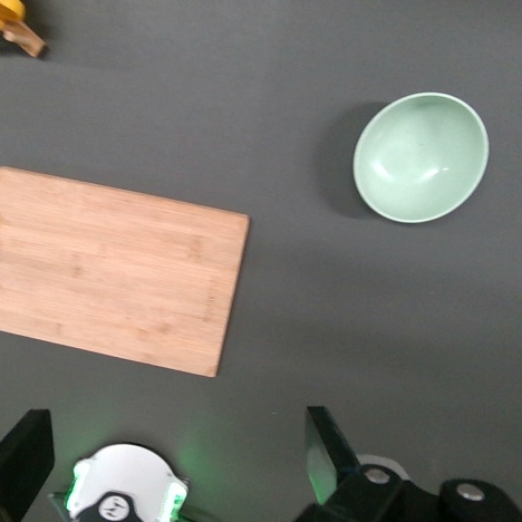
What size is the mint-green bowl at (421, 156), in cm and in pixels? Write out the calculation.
Real span ≈ 13.4 cm
Opposite edges: (377, 114), (463, 200)
Apparent span = sqrt((463 - 377)^2 + (200 - 114)^2) = 122 px
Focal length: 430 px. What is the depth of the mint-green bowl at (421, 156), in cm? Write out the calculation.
Depth = focal length * real span / apparent span = 430 * 13.4 / 122 = 47.2 cm
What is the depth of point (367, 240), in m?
0.544
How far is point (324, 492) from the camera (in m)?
0.124
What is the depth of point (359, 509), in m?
0.091
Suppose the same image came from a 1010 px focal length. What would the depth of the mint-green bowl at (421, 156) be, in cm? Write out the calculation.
Depth = focal length * real span / apparent span = 1010 * 13.4 / 122 = 110.9 cm
